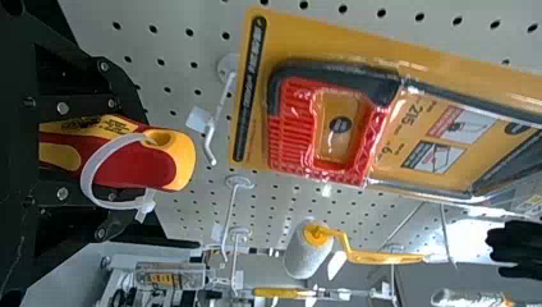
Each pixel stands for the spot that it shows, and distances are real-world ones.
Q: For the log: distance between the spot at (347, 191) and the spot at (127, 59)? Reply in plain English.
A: The spot at (347, 191) and the spot at (127, 59) are 29.6 centimeters apart.
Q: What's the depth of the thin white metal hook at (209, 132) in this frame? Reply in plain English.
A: The thin white metal hook at (209, 132) appears at a camera distance of 19.3 centimeters.
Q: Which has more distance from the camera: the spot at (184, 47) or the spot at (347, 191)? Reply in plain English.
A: Of the two, the spot at (347, 191) and the spot at (184, 47), the farther is the spot at (347, 191).
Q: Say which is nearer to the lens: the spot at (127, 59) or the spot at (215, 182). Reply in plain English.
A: In the depth comparison of the spot at (127, 59) and the spot at (215, 182), the closer one is the spot at (127, 59).
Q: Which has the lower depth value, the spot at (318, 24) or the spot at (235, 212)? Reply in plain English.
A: Of the spot at (318, 24) and the spot at (235, 212), the shallower in depth is the spot at (318, 24).
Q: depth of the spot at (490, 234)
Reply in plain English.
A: From where the picture was taken, the spot at (490, 234) is about 34.7 centimeters away.
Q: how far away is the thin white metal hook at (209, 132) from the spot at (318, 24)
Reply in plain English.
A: The spot at (318, 24) and the thin white metal hook at (209, 132) are 10.0 centimeters apart.
